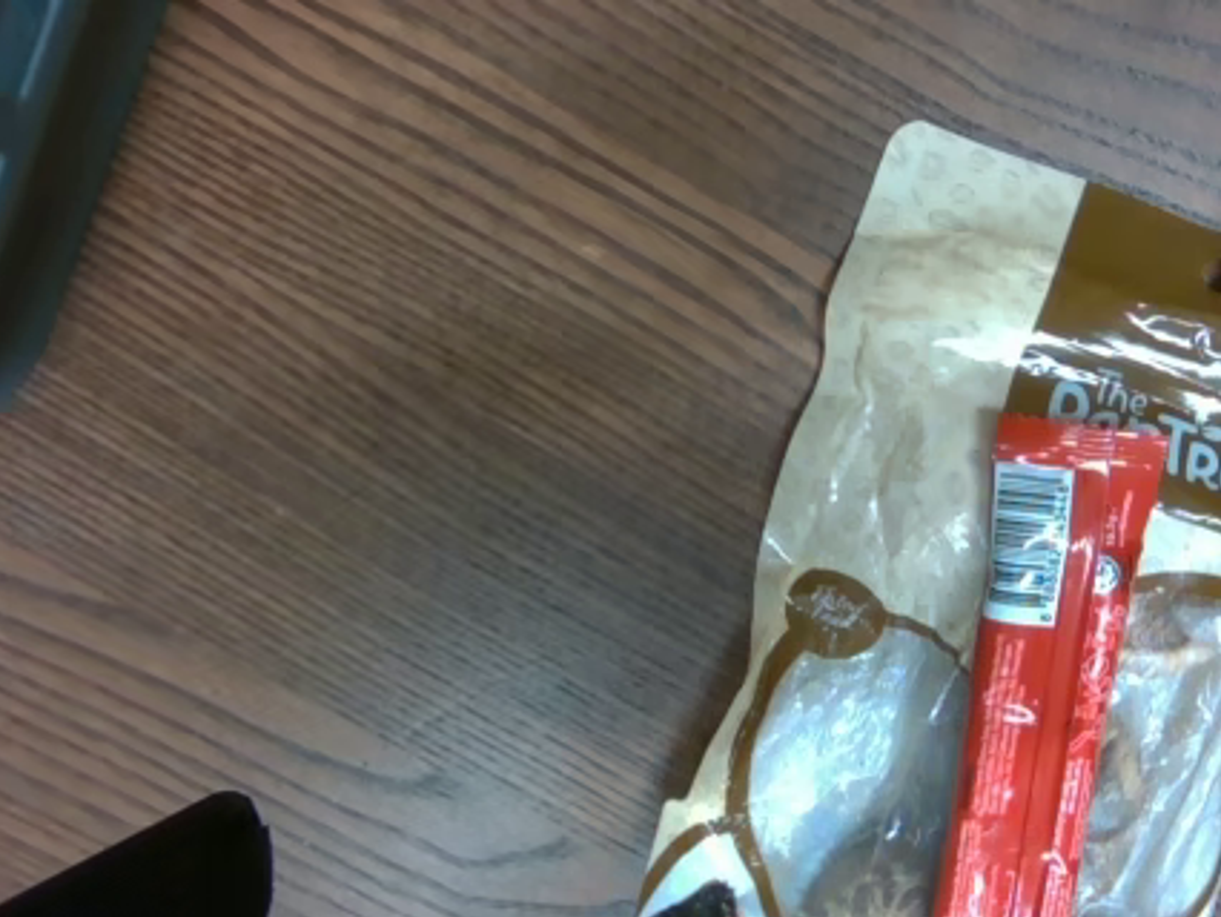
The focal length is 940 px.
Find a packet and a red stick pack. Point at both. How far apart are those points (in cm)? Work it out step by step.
Packet: pixel (1036, 299), depth ≈ 19.7 cm
Red stick pack: pixel (1073, 471), depth ≈ 18.6 cm
Offset across the image ≈ 3.7 cm
Depth offset = 19.7 - 18.6 = 1.1 cm
Total distance = √(offset across the image² + depth offset²) = √(3.7² + 1.1²) = 3.9 cm
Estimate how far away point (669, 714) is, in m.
0.239
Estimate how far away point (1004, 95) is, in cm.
20.3
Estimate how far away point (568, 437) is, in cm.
22.4
